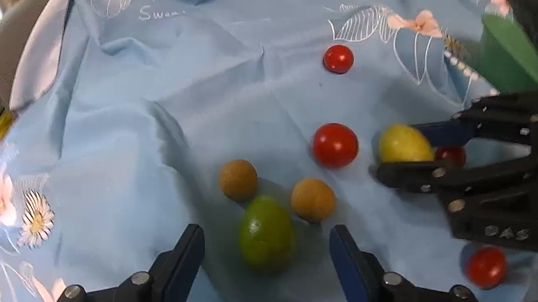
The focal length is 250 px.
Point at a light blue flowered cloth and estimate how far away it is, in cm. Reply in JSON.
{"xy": [187, 66], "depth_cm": 20.1}
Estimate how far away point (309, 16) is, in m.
0.285
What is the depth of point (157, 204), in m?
0.142
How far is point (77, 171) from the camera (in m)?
0.177
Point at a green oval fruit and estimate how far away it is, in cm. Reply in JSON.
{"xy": [266, 237], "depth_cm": 12.4}
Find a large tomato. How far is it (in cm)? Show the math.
Position in the image: (334, 145)
Edge pixels: (311, 145), (358, 145)
Apparent span = 358 − 311 = 47 px
Physical span ≈ 3.2 cm
Distance from the camera = focal length × physical span ÷ apparent span = 250 × 3.2 ÷ 47 = 17.0 cm
